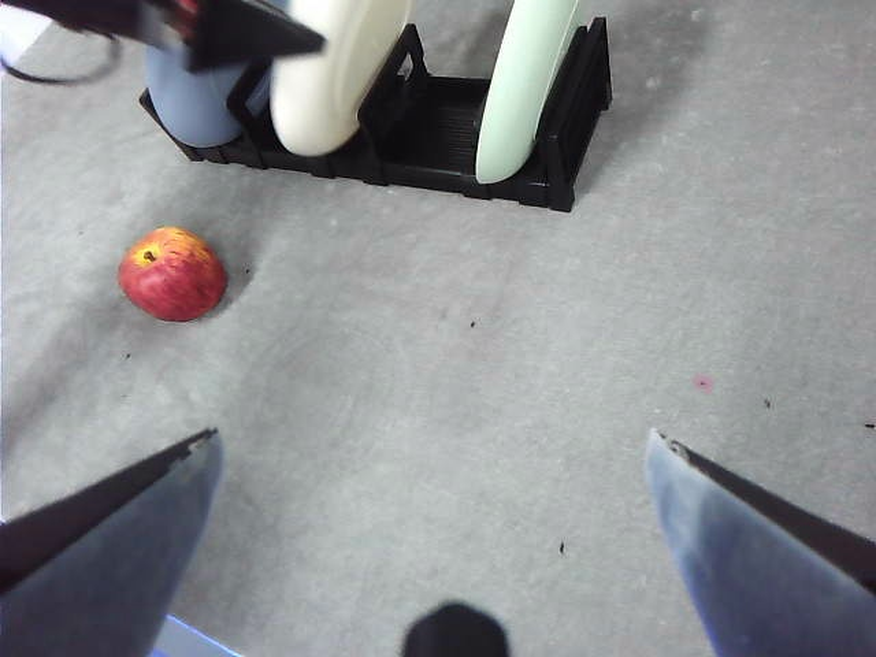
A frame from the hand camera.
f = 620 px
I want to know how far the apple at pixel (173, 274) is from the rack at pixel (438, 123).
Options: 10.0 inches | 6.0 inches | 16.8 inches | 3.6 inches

10.0 inches

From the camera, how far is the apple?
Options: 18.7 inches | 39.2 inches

18.7 inches

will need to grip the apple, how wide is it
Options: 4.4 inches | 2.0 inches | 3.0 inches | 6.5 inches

3.0 inches

